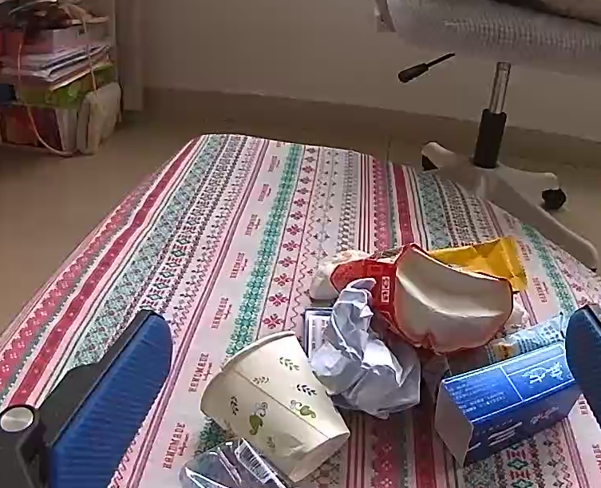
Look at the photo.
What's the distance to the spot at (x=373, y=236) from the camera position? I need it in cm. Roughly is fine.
approx. 54 centimeters
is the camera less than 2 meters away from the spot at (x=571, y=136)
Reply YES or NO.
YES
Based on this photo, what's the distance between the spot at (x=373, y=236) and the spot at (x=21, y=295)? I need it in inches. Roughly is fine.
approx. 27 inches
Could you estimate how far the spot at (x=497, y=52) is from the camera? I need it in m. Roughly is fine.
approx. 0.56 meters
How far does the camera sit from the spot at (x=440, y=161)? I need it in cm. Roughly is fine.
approx. 115 centimeters
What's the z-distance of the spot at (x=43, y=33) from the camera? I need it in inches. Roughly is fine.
approx. 42 inches
